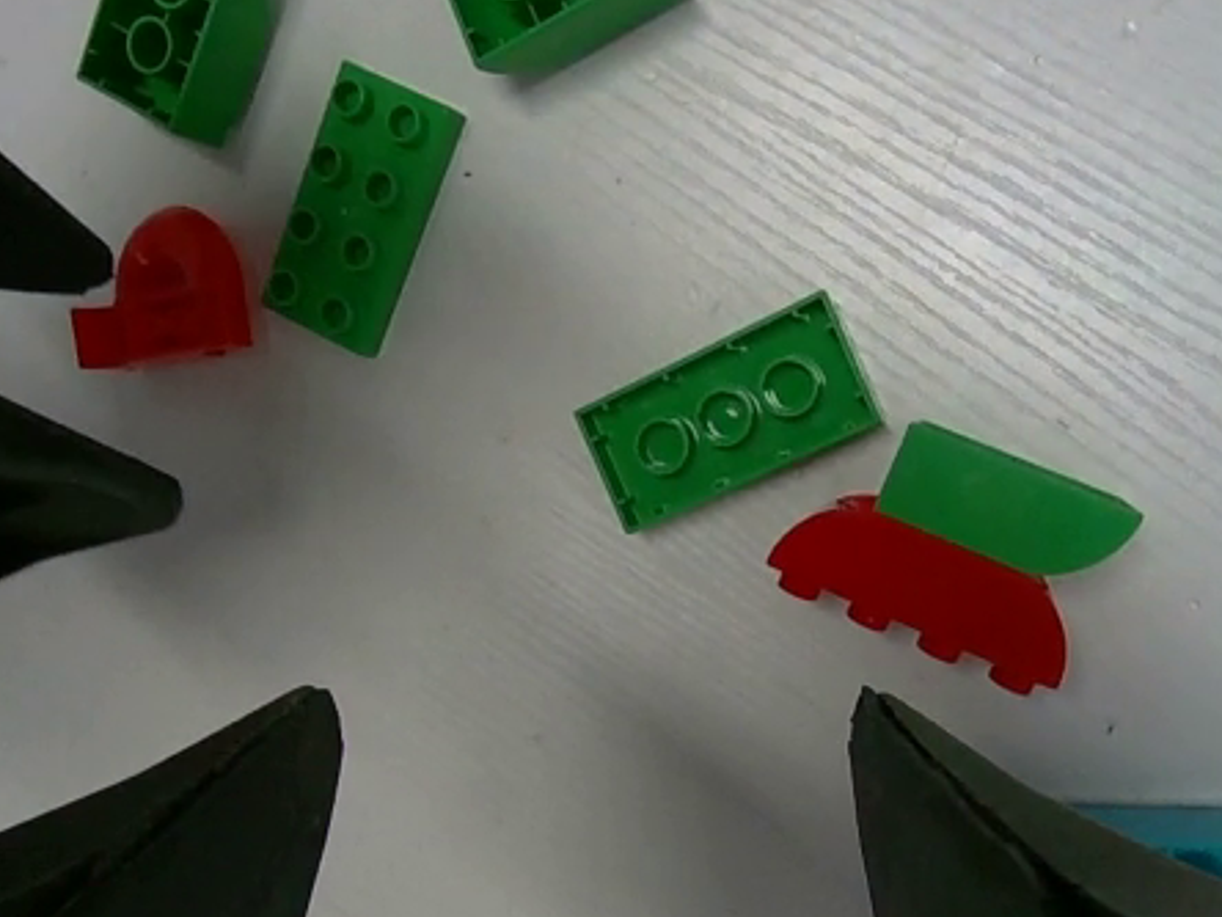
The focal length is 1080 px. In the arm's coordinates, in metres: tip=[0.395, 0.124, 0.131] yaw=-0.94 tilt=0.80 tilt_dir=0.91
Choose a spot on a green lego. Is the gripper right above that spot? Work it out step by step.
Green lego: pixel (769, 397)
Going straight down, the gripper lands at: (750, 605)
Error right in the image ≈ 0.005 m
Error up in the image ≈ 0.048 m
Image right, in the arm's axes = (cos(yaw), sin(yaw)) = (cos(-0.94), sin(-0.94)) = (0.590, -0.808)
Image up, in the arm's axes = (-sin(yaw), cos(yaw)) = (0.808, 0.590)
Move = error right × image right + error up × image up = 0.005 × (0.590, -0.808) + 0.048 × (0.808, 0.590) = (0.042, 0.024) m
Target = tip + move = (0.395, 0.124) + (0.042, 0.024) = (0.437, 0.148) m
Length of the move = √(0.042² + 0.024²) = 0.048 m
Lined up (within 0.02 m)? 0.048 ≥ 0.02, so no
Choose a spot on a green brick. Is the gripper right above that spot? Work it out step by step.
Green brick: pixel (378, 163)
Going straight down, the gripper lands at: (750, 605)
Error right in the image ≈ -0.090 m
Error up in the image ≈ 0.105 m
Image right, in the arm's axes = (cos(yaw), sin(yaw)) = (cos(-0.94), sin(-0.94)) = (0.590, -0.808)
Image up, in the arm's axes = (-sin(yaw), cos(yaw)) = (0.808, 0.590)
Move = error right × image right + error up × image up = -0.090 × (0.590, -0.808) + 0.105 × (0.808, 0.590) = (0.032, 0.135) m
Target = tip + move = (0.395, 0.124) + (0.032, 0.135) = (0.427, 0.259) m
Length of the move = √(0.032² + 0.135²) = 0.139 m
Lined up (within 0.02 m)? 0.139 ≥ 0.02, so no
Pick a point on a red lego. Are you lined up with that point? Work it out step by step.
Red lego: pixel (177, 309)
Going straight down, the gripper lands at: (750, 605)
Error right in the image ≈ -0.147 m
Error up in the image ≈ 0.072 m
Image right, in the arm's axes = (cos(yaw), sin(yaw)) = (cos(-0.94), sin(-0.94)) = (0.590, -0.808)
Image up, in the arm's axes = (-sin(yaw), cos(yaw)) = (0.808, 0.590)
Move = error right × image right + error up × image up = -0.147 × (0.590, -0.808) + 0.072 × (0.808, 0.590) = (-0.029, 0.161) m
Target = tip + move = (0.395, 0.124) + (-0.029, 0.161) = (0.366, 0.285) m
Length of the move = √((-0.029)² + 0.161²) = 0.164 m
Lined up (within 0.02 m)? 0.164 ≥ 0.02, so no
